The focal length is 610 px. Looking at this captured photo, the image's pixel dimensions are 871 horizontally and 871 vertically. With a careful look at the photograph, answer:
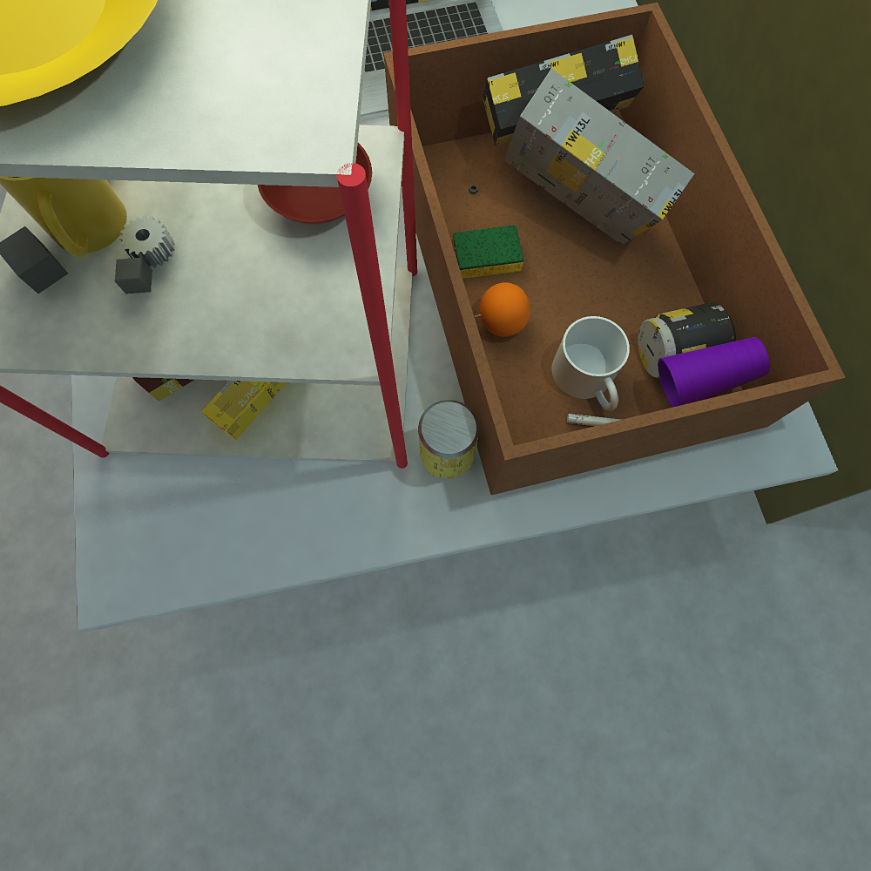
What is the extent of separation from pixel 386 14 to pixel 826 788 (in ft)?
5.705

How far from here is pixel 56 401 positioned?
1.539 meters

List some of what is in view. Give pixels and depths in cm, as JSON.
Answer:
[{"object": "cup", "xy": [712, 370], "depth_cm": 74.6}, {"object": "jar", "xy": [683, 333], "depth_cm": 79.6}]

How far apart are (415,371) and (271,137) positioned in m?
0.561

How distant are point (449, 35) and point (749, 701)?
57.18 inches

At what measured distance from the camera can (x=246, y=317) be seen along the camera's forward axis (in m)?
0.592

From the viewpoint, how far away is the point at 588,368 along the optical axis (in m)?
0.872

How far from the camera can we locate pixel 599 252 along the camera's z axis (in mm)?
938

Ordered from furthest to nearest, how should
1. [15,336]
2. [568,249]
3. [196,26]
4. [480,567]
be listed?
[480,567] > [568,249] > [15,336] > [196,26]

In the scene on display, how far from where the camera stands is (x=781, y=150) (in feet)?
3.797

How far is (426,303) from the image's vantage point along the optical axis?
91.3 cm

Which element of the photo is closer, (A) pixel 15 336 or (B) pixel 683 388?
(A) pixel 15 336

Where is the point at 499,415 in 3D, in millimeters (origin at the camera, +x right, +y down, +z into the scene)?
(71, -23, 676)

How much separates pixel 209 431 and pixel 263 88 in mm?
578

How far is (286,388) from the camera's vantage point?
858 mm

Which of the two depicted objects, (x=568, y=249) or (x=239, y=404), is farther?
(x=568, y=249)

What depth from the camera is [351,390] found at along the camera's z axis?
0.858 m

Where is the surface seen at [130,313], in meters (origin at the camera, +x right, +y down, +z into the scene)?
(-0.295, -0.118, 0.593)
